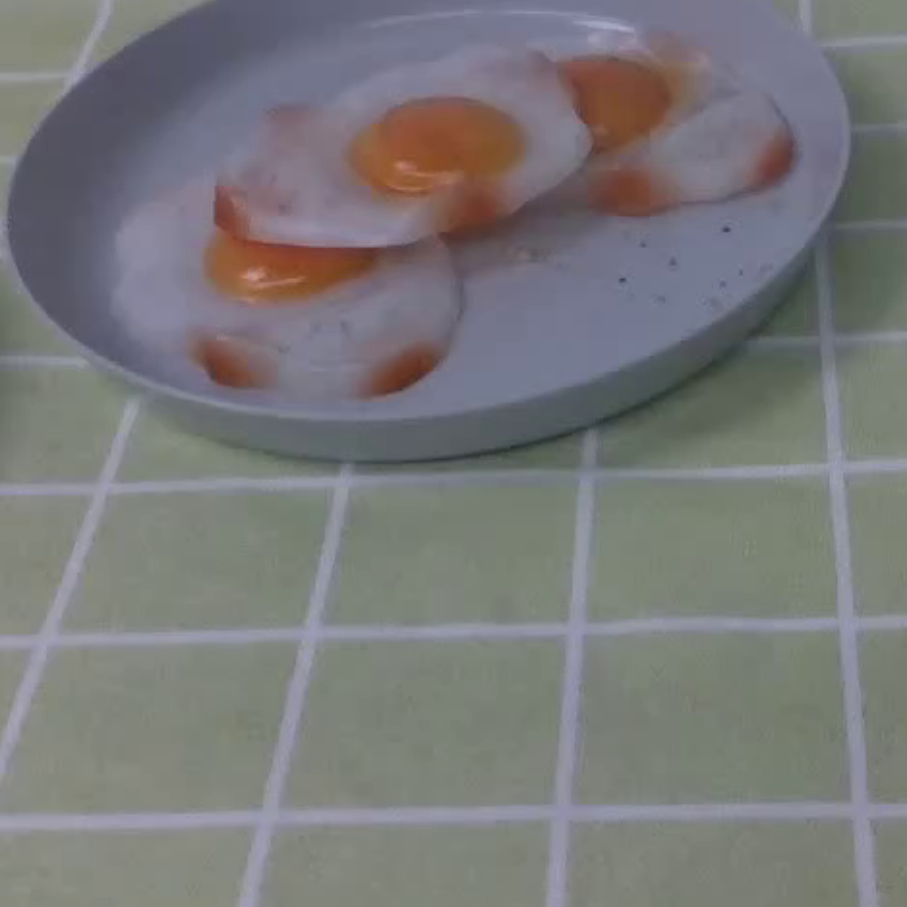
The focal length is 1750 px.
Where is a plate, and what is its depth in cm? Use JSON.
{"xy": [617, 300], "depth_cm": 37.3}
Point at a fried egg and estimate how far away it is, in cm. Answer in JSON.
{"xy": [308, 325], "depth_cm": 36.6}
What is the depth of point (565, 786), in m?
0.28
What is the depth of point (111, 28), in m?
0.48
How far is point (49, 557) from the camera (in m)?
0.33
